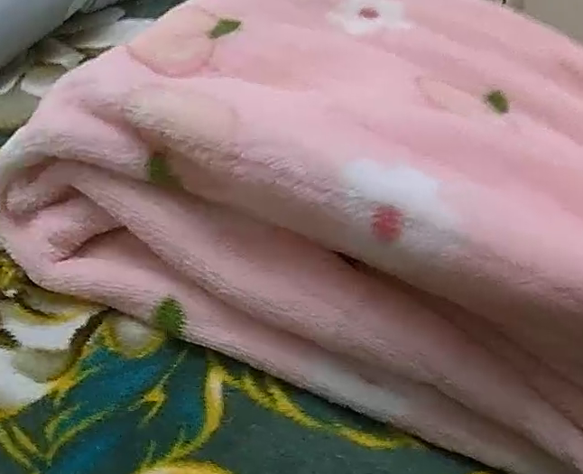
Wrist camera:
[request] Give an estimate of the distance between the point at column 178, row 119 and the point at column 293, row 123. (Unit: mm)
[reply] around 35mm
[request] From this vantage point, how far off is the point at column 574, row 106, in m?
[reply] around 0.228m
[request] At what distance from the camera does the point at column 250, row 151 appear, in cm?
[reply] around 15.9cm
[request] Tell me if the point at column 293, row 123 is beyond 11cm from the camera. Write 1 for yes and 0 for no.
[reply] 1
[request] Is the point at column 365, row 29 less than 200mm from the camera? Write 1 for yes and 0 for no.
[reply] 0
